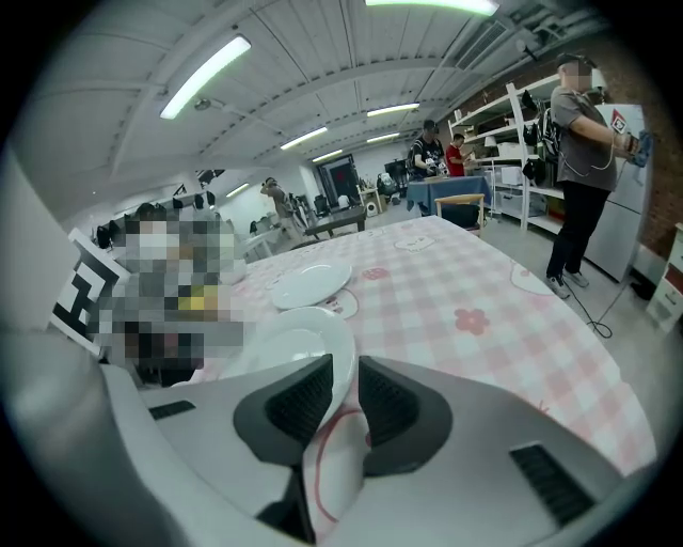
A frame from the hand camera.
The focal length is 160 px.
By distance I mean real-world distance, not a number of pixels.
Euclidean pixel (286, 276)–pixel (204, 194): 306 centimeters
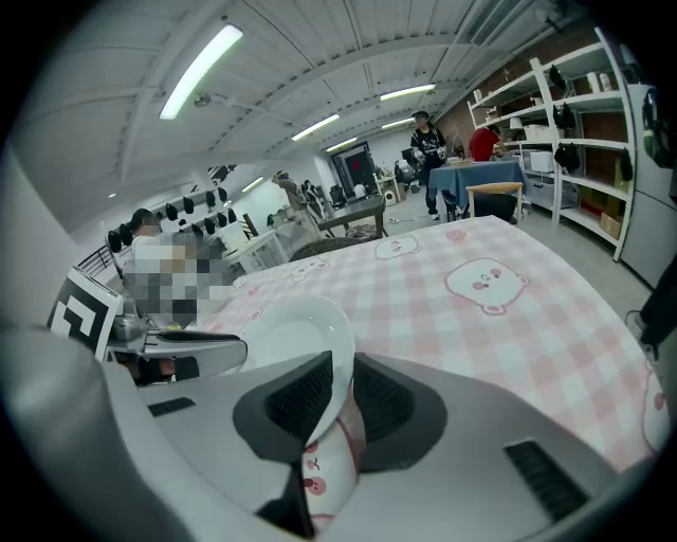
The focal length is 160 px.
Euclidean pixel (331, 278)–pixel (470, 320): 20 centimeters
